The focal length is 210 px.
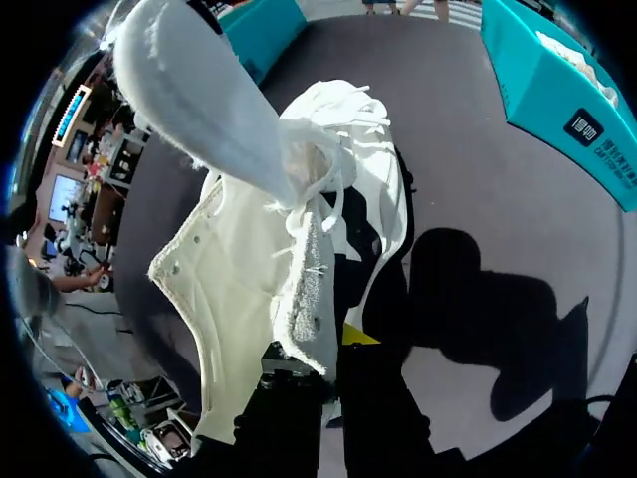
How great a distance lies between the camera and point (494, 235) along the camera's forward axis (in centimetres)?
16.6

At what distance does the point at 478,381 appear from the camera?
0.148m

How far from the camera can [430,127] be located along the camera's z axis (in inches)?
7.78

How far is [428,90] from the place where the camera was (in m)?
0.201

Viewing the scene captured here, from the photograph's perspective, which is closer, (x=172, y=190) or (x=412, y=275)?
(x=412, y=275)

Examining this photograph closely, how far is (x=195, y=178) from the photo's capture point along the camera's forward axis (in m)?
0.308

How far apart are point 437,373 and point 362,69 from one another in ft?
1.346

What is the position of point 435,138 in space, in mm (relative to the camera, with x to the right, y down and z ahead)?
(116, -120, 195)

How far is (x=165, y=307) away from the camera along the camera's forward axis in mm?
304

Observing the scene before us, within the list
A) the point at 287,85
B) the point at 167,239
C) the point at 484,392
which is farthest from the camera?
the point at 167,239

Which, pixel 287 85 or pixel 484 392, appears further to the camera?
pixel 287 85

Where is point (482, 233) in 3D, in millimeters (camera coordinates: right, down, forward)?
(150, -11, 171)

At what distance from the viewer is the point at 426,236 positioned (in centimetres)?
18.9

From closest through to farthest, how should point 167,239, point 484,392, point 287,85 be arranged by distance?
point 484,392, point 287,85, point 167,239

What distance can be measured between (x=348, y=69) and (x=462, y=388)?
45.2cm

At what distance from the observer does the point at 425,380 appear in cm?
16.8

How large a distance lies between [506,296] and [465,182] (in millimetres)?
126

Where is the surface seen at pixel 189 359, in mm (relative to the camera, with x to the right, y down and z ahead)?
(-258, 207, 270)

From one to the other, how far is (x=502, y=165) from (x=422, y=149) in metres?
0.100

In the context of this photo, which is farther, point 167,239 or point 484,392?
point 167,239

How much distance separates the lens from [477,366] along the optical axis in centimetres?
15.2

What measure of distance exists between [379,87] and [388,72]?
0.133ft

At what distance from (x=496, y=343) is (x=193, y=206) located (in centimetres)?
46.5
